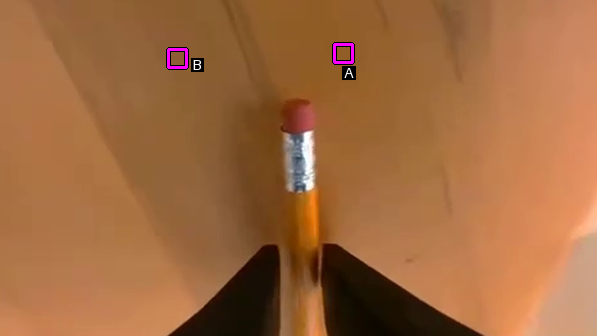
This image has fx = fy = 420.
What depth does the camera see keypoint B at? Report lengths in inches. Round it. 3
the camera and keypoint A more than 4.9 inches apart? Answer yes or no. No
